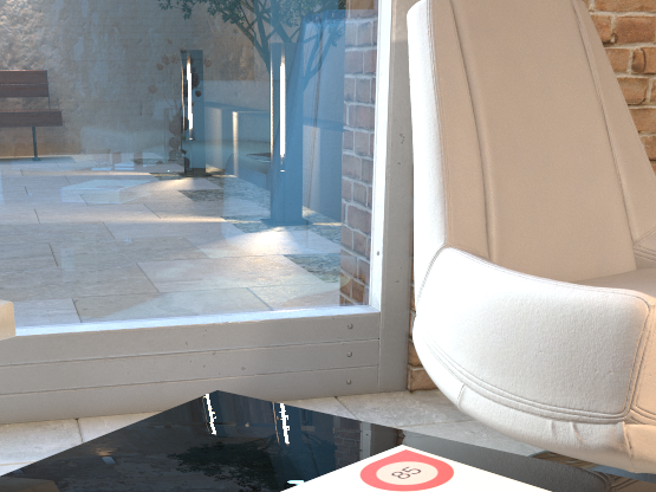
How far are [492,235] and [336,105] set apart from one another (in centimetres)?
71

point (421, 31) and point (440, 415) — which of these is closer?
point (421, 31)

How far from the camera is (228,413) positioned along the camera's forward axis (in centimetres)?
157

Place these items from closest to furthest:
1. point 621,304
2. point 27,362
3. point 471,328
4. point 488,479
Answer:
point 488,479 < point 621,304 < point 471,328 < point 27,362

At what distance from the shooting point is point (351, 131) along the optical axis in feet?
9.05

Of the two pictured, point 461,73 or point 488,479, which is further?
point 461,73

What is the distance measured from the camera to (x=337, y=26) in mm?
2706

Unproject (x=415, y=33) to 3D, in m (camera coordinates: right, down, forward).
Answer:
(0.18, -0.43, 2.30)

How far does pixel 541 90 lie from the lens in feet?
7.75

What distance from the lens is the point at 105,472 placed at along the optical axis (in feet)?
4.34

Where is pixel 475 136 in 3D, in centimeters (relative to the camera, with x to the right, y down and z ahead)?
(30, -21, 223)

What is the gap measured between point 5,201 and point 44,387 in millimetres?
461

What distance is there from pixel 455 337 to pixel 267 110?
99cm

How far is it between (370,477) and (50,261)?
1.60 meters

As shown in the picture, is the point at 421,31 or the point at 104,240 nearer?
the point at 421,31

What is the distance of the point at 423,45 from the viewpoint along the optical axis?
7.44 ft

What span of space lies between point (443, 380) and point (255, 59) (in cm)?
107

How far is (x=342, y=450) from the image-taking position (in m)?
1.42

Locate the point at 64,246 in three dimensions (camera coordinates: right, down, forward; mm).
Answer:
(-654, 0, 2576)

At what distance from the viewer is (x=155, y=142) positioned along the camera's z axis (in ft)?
8.56

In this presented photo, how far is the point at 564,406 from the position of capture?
5.30ft

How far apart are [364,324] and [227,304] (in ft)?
1.22

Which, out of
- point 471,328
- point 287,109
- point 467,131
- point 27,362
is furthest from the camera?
point 287,109
